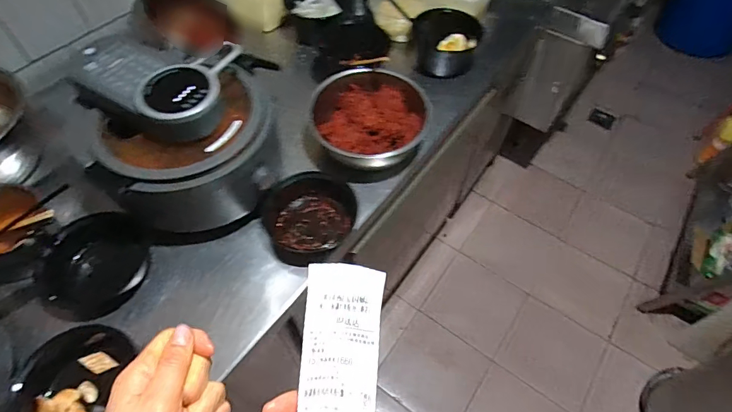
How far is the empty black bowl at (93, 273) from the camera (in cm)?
70.5
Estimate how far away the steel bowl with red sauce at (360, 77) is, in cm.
86.2
